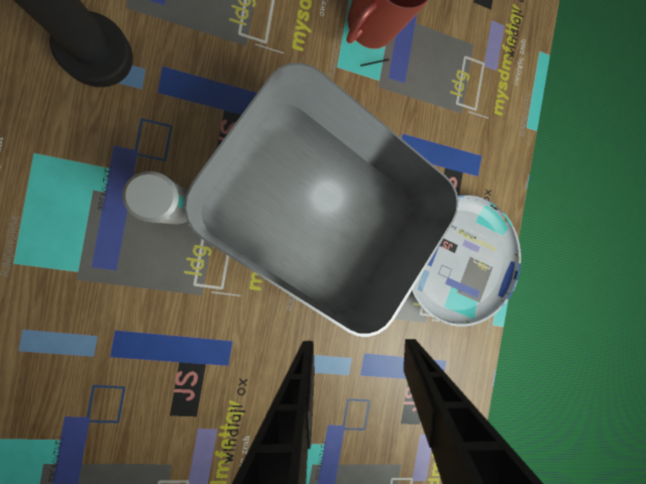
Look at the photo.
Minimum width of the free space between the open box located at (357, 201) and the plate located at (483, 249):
0.7 cm
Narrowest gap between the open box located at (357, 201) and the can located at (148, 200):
0.5 cm
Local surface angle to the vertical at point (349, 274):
90°
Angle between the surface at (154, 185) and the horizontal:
0°
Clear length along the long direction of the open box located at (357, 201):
29.0 cm
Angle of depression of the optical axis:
76°
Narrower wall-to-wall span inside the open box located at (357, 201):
23.7 cm
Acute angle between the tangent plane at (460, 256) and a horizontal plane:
0°
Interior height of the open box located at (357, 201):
12.1 cm
